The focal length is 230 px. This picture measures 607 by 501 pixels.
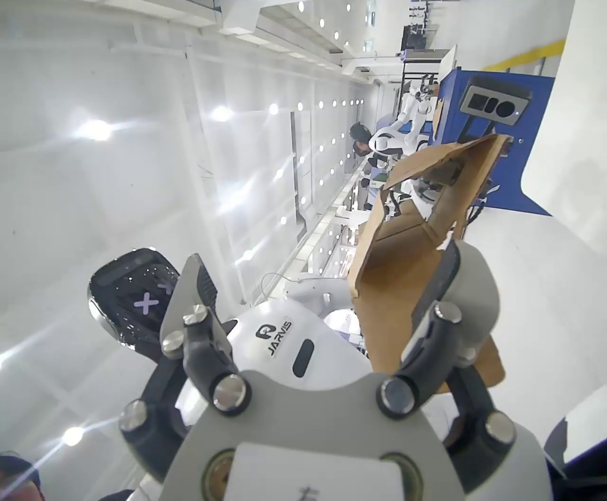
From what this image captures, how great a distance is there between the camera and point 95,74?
2.542 m

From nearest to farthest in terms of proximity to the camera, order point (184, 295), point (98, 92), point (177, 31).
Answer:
point (184, 295)
point (98, 92)
point (177, 31)

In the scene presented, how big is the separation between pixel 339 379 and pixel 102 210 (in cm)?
377.9

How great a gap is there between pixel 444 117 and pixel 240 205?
401.6cm

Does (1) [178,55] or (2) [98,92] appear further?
(1) [178,55]

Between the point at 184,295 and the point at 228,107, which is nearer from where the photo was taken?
the point at 184,295

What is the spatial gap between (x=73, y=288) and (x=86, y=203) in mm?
1069

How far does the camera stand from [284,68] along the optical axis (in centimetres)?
512.6

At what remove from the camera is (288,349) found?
376mm

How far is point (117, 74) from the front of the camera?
8.948 ft

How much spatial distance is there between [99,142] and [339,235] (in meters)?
5.438

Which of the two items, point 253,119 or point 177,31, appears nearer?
point 177,31

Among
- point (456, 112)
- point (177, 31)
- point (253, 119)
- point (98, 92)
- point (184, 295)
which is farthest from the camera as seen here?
point (253, 119)

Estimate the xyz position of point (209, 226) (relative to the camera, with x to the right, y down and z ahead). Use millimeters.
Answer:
(-1880, -203, 4067)

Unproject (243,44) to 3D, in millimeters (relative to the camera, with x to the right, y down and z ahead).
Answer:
(-1360, -3726, 4212)

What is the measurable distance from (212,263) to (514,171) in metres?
4.277

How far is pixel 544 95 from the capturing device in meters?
0.909

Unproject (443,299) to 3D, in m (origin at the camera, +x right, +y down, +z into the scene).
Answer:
(0.045, 0.022, 0.079)

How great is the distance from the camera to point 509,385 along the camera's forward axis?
1.399 metres

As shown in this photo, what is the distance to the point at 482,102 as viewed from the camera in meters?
0.252

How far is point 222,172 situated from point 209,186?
36.9 cm

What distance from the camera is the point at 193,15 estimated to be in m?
3.156

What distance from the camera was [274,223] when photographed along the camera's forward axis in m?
5.487
